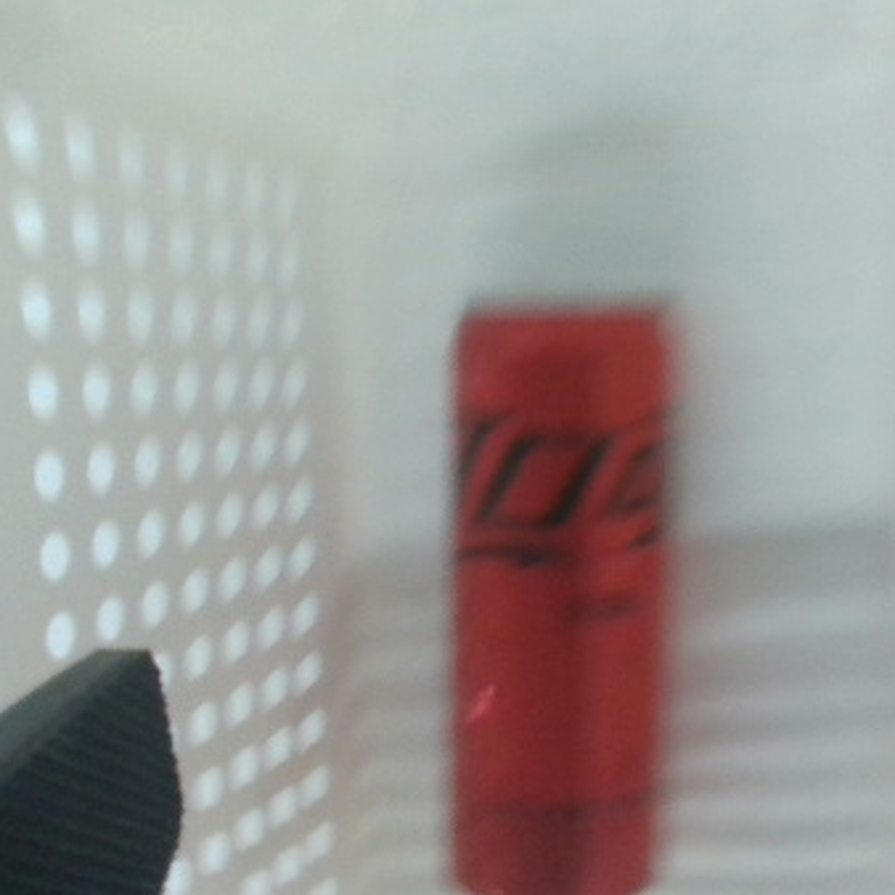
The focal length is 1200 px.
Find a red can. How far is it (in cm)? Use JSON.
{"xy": [562, 554], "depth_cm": 24.7}
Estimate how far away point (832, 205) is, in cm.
30.7
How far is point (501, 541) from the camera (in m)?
0.248
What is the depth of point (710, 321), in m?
0.312
